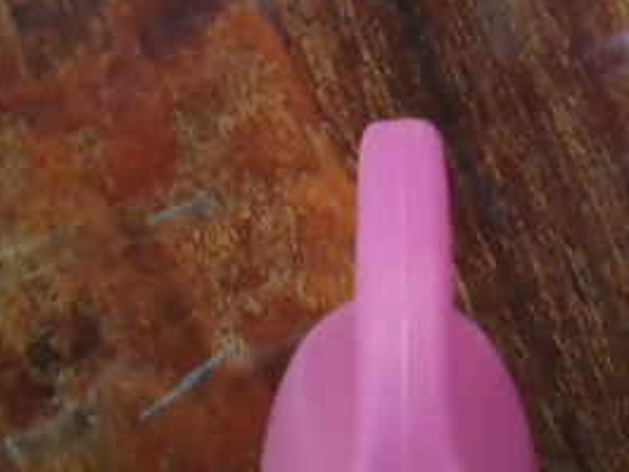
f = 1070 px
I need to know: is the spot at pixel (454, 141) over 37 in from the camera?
no
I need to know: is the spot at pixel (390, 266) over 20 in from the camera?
no
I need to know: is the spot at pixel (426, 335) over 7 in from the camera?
yes
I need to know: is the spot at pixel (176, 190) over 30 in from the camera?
no
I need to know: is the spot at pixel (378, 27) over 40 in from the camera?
no
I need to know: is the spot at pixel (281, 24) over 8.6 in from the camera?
yes
